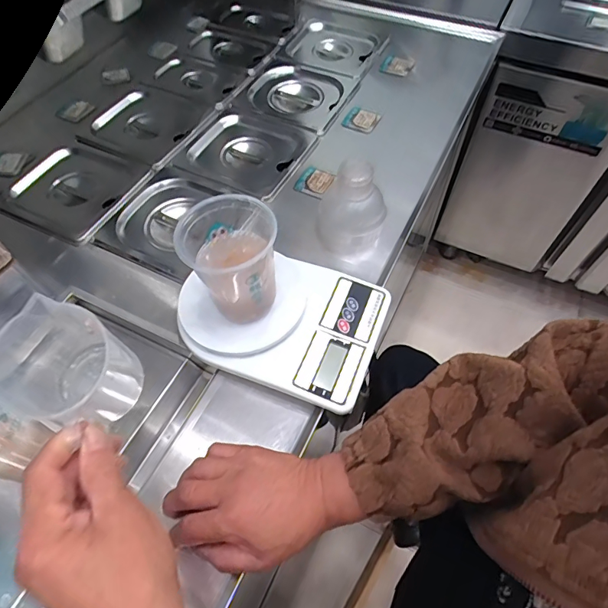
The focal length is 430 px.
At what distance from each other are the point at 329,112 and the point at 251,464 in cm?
59.7

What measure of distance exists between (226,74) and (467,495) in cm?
79.0

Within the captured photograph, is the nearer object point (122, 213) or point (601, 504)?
point (601, 504)

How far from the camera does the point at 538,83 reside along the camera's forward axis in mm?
904

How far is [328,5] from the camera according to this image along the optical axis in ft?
3.100

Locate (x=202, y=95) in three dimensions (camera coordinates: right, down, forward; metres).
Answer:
(-0.177, -0.365, 0.753)

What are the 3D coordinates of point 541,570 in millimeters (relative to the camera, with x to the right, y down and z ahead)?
(118, 132, 213)

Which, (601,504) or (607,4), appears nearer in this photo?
(601,504)

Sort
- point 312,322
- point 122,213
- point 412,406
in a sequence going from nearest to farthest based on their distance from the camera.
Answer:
point 412,406 → point 312,322 → point 122,213

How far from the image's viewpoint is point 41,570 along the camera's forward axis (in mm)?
219

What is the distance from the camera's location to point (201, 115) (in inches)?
28.17

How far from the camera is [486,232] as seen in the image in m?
1.281

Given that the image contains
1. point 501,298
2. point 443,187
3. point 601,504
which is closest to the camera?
point 601,504

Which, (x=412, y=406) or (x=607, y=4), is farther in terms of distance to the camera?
(x=607, y=4)

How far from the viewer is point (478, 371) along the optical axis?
1.071 feet

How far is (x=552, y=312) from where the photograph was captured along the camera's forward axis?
4.737ft

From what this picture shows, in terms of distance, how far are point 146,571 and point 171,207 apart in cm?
46.9

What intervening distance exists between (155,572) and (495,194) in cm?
117.6

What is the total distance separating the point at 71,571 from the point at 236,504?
0.453 ft

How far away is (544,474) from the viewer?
0.850 ft

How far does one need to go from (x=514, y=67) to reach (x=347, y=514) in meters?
0.951

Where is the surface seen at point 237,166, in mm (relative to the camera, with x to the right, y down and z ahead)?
(-102, -211, 662)

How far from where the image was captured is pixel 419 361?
0.727 m
